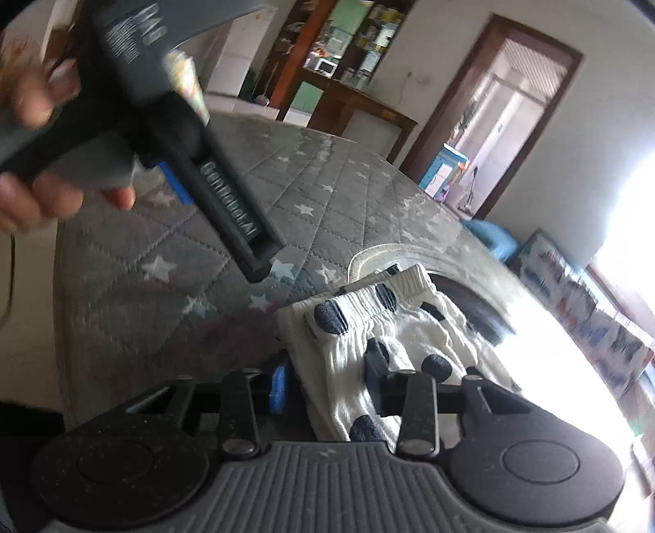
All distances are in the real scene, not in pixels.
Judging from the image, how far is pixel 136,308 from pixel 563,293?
~188.2 centimetres

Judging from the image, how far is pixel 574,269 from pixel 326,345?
~200.7 centimetres

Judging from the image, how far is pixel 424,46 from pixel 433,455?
~295.2 centimetres

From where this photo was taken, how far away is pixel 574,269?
~144.0 centimetres

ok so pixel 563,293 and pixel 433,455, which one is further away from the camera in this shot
Pixel 563,293

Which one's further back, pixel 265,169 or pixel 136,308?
Pixel 265,169

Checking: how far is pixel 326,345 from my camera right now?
~13.5 centimetres

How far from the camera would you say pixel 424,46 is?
~196.7 centimetres

